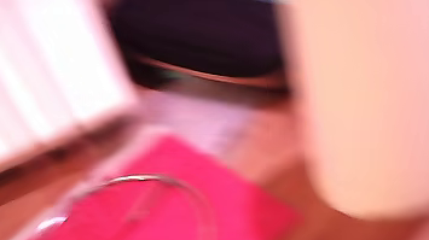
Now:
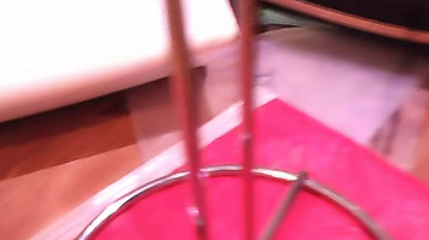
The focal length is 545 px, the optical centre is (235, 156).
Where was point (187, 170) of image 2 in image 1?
[107, 180]
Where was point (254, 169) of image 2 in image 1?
[142, 175]
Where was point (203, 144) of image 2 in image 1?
[123, 163]
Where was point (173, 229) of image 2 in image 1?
[97, 213]
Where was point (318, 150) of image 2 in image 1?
[181, 159]
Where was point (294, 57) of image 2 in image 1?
[183, 100]
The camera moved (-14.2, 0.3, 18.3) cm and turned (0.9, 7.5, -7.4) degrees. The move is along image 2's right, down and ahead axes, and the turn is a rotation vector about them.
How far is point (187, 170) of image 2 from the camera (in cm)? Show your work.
In image 1: (107, 180)
Lens distortion: small
With the camera's turn undone = (107, 180) rotated by (-0.9, -7.5, 7.4) degrees = (26, 168)
Disparity in x = 26 - 187 = -161 px
Pixels from centre = 26 - 235 = -209 px
Depth = (focal length * move right - pixels from centre * move ahead) / disparity = (545 * (-14.2) - (-209) * 18.3) / (-161) = (-7739 - (-3824.7)) / (-161) = -3914.3 / (-161) = 24.3 cm
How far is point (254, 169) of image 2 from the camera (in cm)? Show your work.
In image 1: (142, 175)
Lens distortion: small
With the camera's turn undone = (142, 175) rotated by (-0.9, -7.5, 7.4) degrees = (64, 167)
Disparity in x = 64 - 254 = -190 px
Pixels from centre = 64 - 235 = -171 px
Depth = (focal length * move right - pixels from centre * move ahead) / disparity = (545 * (-14.2) - (-171) * 18.3) / (-190) = (-7739 - (-3129.3)) / (-190) = -4609.7 / (-190) = 24.3 cm
